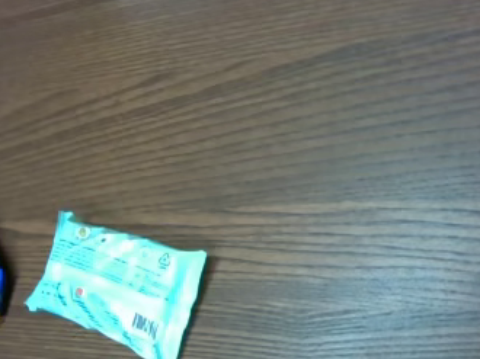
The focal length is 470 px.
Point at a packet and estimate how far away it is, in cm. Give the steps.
Position in the image: (121, 281)
Edges: (100, 332), (130, 235)
Size in pixels = √((130 − 100)² + (332 − 235)²) = 102 px
Physical size ≈ 7.3 cm
Distance from the camera = focal length × physical size ÷ size in pixels = 470 × 7.3 ÷ 102 = 33.6 cm
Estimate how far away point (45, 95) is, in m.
0.43
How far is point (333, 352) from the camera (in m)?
0.30
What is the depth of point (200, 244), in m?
0.35
